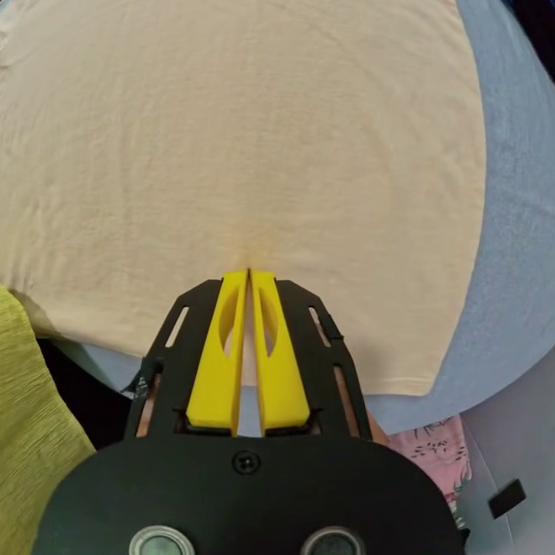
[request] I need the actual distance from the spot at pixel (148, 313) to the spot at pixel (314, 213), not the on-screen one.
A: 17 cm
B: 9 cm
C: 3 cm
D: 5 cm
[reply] A
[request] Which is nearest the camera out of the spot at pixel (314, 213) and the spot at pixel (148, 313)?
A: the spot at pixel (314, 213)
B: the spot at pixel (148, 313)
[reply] A
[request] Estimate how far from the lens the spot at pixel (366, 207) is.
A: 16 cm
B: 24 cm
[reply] A
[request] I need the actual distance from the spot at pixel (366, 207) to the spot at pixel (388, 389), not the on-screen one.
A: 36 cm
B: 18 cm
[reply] B
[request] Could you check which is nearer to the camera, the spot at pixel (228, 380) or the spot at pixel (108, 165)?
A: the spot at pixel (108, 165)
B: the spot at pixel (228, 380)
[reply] B
